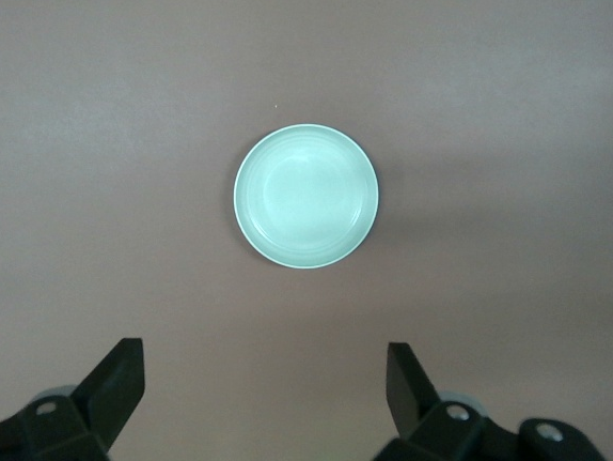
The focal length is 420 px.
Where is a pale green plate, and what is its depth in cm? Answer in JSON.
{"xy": [305, 188], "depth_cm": 53.3}
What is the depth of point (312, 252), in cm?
53.8
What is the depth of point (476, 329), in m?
0.561
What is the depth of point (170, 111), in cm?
51.7
